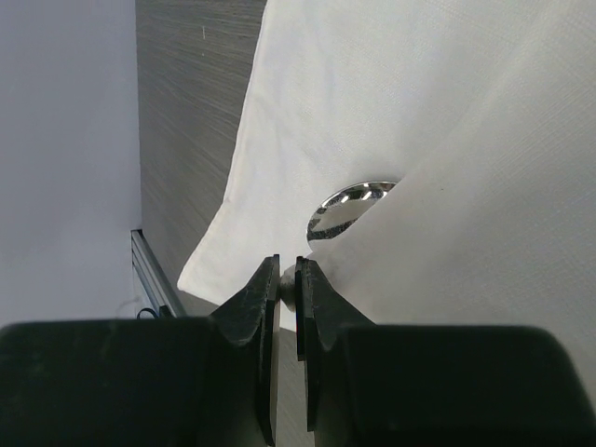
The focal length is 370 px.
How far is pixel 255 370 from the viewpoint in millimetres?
63

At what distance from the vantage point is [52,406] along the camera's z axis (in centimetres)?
3.0

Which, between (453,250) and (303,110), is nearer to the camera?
(453,250)

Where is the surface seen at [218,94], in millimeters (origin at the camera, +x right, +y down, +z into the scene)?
(-68, -109, 307)

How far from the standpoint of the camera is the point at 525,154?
0.120m

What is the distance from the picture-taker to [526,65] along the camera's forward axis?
0.116 meters

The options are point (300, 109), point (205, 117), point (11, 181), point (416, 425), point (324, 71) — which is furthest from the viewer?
point (11, 181)

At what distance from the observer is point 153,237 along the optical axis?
0.572 m

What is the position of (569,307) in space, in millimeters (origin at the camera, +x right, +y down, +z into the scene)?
(87, 27, 116)

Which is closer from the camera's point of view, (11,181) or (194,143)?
(194,143)

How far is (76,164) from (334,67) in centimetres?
55.6

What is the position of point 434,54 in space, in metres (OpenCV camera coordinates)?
(0.053, -0.066, 0.141)

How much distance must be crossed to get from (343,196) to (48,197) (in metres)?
0.601

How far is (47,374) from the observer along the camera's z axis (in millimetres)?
31

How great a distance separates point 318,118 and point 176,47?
249 mm

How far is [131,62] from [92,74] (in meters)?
0.060

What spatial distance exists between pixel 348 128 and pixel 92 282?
0.695 meters

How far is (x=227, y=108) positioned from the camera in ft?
0.970

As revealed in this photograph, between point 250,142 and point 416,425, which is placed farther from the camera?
point 250,142

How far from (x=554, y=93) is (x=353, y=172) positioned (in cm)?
9.3

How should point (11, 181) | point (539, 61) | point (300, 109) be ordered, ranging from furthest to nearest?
1. point (11, 181)
2. point (300, 109)
3. point (539, 61)

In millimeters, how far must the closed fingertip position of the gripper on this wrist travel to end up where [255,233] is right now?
140

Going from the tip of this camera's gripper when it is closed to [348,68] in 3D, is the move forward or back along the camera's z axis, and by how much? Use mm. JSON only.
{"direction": "forward", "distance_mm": 30}

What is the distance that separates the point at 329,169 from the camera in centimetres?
20.3

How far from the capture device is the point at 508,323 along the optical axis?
0.448ft

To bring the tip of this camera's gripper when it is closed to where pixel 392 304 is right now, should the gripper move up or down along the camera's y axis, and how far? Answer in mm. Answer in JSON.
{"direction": "down", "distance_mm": 21}

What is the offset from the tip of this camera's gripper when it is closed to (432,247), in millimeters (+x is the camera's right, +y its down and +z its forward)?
(59, -8, 4)
